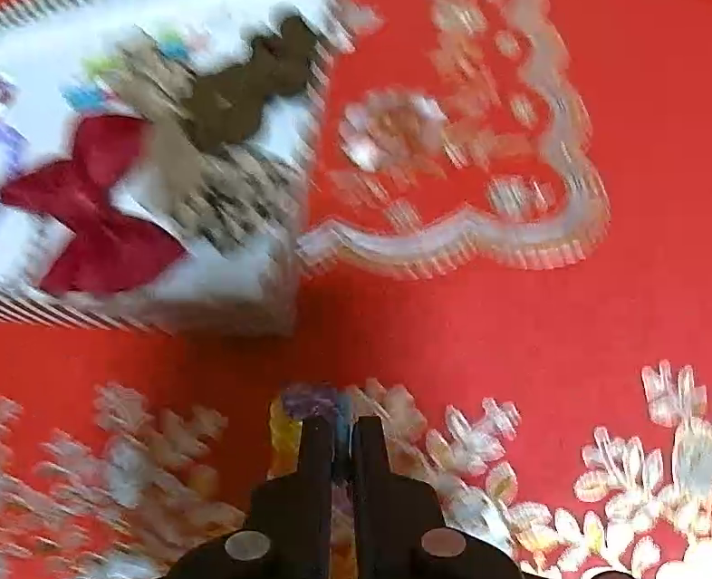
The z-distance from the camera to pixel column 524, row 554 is 16.2 centimetres.
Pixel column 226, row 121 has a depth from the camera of 23.3 centimetres.
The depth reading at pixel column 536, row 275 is 20.1 centimetres.
